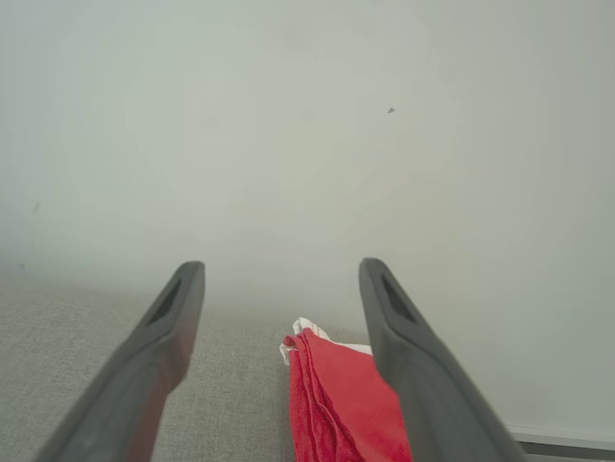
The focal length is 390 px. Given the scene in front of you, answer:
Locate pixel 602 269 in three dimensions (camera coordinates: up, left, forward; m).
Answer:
(-0.050, -0.385, 0.508)

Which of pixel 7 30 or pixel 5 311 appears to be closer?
pixel 5 311

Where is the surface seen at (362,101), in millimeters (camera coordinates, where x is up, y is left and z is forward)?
(136, -57, 423)

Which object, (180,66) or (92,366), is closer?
(92,366)

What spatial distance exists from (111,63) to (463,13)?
1.156ft

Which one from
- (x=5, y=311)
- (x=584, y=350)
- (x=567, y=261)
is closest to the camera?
(x=5, y=311)

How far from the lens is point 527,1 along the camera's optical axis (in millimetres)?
396

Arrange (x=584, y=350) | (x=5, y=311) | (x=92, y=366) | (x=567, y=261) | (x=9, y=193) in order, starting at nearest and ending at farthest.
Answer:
(x=92, y=366) < (x=5, y=311) < (x=9, y=193) < (x=567, y=261) < (x=584, y=350)

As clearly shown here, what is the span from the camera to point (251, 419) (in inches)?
10.93

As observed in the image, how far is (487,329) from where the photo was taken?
54.2cm

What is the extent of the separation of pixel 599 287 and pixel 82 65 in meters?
0.675

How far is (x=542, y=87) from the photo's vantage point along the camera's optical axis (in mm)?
425

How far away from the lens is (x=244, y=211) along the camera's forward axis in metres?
0.464

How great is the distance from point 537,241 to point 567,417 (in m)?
0.344

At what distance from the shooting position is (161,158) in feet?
1.428

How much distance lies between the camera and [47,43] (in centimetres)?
38.7

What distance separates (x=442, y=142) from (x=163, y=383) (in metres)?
0.424

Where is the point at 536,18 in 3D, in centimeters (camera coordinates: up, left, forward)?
(21.1, -22.7, 40.2)

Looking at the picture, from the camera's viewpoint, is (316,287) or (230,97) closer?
(230,97)

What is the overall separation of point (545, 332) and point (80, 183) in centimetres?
63.9

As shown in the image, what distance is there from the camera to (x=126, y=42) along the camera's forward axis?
391 mm

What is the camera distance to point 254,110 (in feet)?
1.380

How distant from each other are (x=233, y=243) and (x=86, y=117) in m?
0.208
